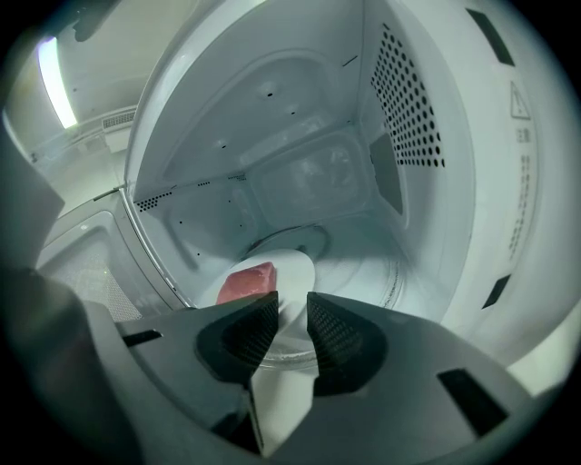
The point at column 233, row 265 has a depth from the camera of twenty-five centimetres.
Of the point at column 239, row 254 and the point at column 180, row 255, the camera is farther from the point at column 239, row 254.
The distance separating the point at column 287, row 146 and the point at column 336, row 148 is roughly ten centimetres.
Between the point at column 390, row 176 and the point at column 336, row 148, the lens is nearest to the point at column 390, row 176.
